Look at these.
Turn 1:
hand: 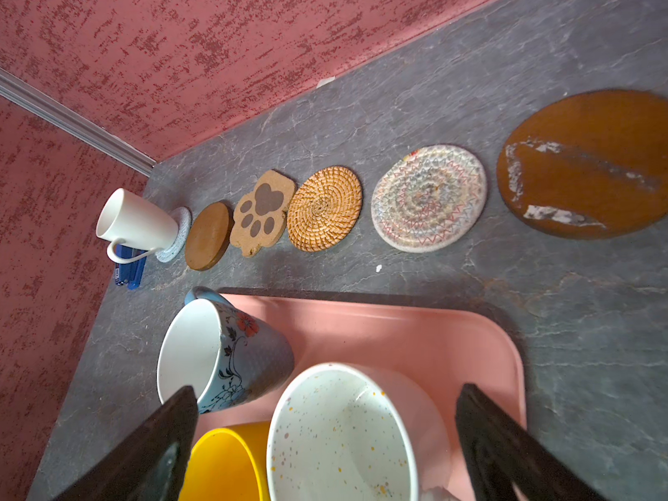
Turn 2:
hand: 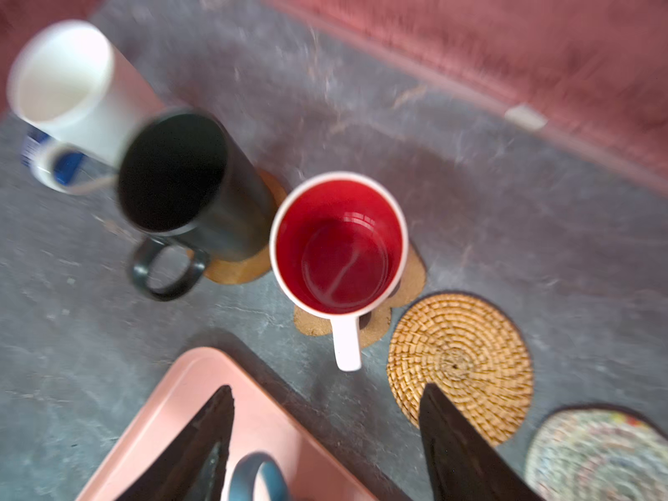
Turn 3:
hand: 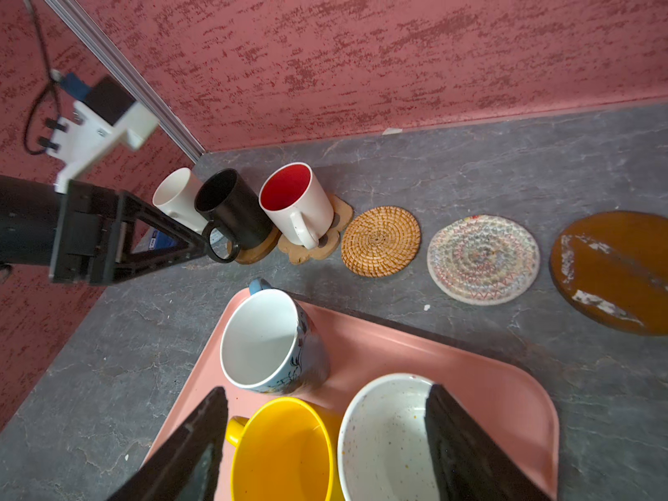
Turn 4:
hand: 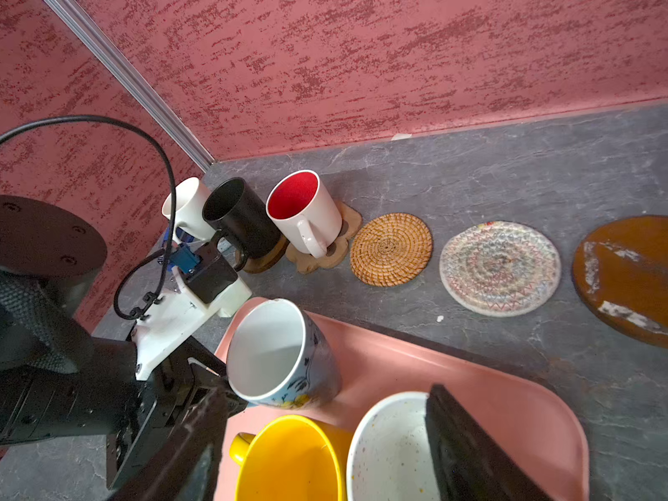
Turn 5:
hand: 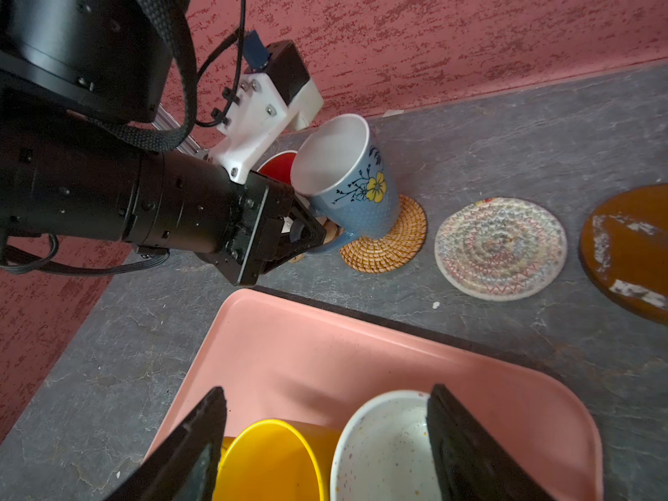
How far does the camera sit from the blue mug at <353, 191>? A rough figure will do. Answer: around 23 cm
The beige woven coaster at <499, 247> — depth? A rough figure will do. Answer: around 27 cm
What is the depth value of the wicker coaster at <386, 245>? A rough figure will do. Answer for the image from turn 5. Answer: around 33 cm
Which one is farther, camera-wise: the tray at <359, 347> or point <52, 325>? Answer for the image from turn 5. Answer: point <52, 325>
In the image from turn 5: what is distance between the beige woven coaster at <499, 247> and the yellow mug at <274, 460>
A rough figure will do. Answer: around 26 cm
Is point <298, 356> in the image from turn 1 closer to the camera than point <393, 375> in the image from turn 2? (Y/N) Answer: N
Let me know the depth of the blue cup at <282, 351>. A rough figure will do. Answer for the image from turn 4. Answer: around 28 cm
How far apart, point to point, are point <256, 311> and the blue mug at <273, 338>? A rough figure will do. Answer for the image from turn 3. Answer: around 4 cm
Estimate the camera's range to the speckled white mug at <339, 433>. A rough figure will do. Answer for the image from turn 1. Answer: around 23 cm
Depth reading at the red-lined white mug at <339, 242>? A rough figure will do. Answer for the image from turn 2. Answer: around 25 cm
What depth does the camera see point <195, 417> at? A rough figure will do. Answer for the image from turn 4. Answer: around 8 cm
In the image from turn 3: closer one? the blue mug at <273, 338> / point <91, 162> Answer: point <91, 162>
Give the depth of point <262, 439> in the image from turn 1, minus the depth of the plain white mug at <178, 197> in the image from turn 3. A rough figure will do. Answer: -27 cm
